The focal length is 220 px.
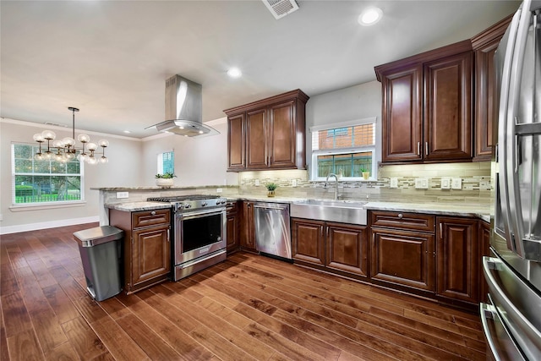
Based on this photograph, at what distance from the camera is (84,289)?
2.40 m

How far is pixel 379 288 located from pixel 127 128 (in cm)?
675

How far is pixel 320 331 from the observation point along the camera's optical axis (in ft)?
5.66

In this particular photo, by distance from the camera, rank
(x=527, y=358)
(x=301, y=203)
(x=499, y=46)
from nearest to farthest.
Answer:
(x=527, y=358), (x=499, y=46), (x=301, y=203)

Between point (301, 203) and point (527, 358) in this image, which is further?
point (301, 203)

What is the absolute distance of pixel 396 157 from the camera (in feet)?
8.37

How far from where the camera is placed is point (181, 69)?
2.76 metres

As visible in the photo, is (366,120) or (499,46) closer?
(499,46)

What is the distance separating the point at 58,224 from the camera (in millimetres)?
5508

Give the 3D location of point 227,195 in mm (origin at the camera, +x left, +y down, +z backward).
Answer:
(814, 290, -4148)

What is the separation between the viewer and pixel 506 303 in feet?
2.72

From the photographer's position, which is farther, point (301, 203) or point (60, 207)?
point (60, 207)

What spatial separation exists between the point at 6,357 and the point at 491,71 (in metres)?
4.44

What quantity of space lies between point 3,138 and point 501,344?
809cm

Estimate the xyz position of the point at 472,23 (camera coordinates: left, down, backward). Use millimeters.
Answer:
(-1796, -1395, -1930)

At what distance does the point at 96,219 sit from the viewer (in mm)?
6168

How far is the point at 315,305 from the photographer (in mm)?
2078

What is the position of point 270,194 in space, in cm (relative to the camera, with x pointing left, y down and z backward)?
(-1, 25, -378)

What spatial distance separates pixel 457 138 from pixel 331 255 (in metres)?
1.85

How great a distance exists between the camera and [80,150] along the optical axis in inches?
229

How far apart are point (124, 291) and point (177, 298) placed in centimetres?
64

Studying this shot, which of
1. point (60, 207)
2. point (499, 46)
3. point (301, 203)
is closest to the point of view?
point (499, 46)

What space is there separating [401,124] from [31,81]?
4.97m
